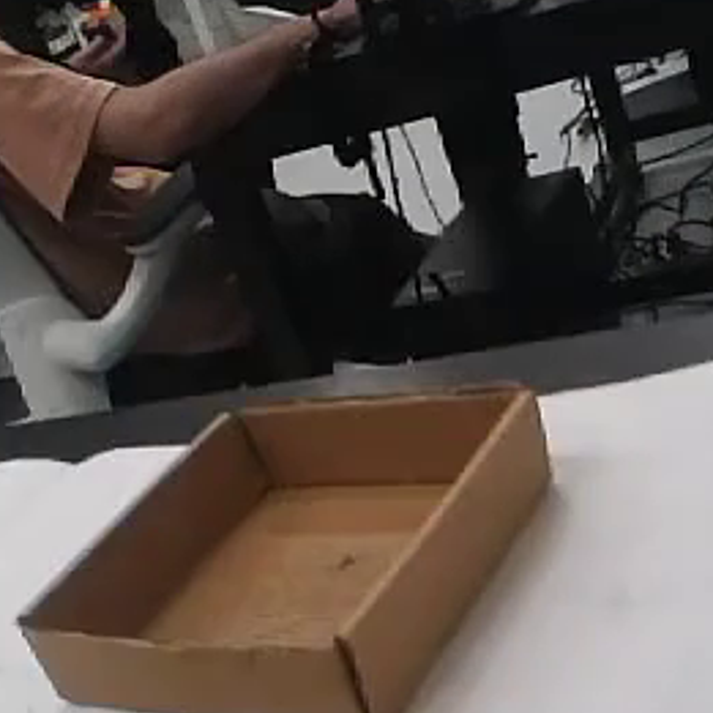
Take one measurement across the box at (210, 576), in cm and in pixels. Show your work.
True size ~ 17.2 cm
Opposite edges: (50, 588), (500, 556)
Size in pixels = sqrt((500 - 50)**2 + (588 - 556)**2) = 451 px
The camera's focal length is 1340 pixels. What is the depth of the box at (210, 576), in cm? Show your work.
Depth = focal length * true size / size in pixels = 1340 * 17.2 / 451 = 51.1 cm
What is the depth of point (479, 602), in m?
0.44
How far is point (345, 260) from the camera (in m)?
2.01
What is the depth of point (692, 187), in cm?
235.2
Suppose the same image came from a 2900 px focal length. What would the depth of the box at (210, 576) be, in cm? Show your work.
Depth = focal length * true size / size in pixels = 2900 * 17.2 / 451 = 110.6 cm
